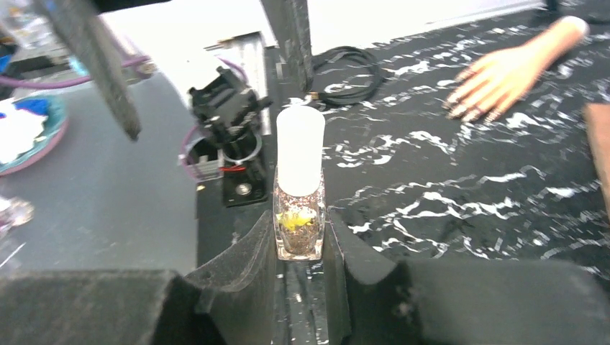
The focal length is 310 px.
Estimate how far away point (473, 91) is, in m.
0.49
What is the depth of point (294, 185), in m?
0.11
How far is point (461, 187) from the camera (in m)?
0.43
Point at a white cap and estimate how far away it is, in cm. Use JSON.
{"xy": [301, 122], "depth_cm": 9.7}
